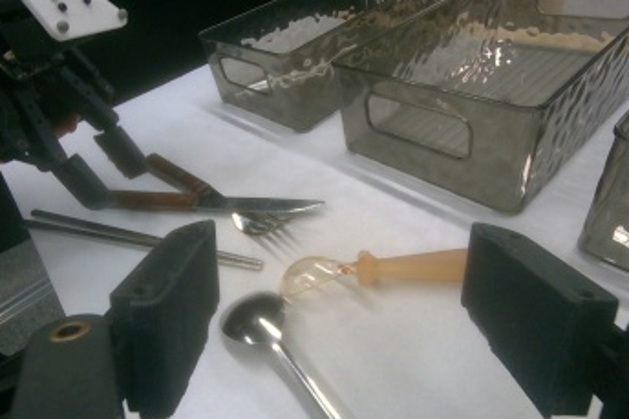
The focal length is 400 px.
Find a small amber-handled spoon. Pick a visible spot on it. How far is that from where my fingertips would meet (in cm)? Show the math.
Where the fingertips would meet: pixel (336, 243), depth ≈ 11.2 cm
Small amber-handled spoon: pixel (437, 266), depth ≈ 22.1 cm
Ahead = object depth - fingertip depth = 22.1 - 11.2 = 10.9 cm
Right of the fingertips ≈ 6.5 cm
Down from the fingertips ≈ 1.9 cm
Straight-line distance = √(ahead² + right² + down²) = √(10.9² + 6.5² + 1.9²) = 12.8 cm
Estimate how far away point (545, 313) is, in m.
0.07
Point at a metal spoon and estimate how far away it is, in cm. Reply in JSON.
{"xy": [253, 321], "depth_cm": 21.9}
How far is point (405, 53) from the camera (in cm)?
34.7
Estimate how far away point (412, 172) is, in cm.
29.7
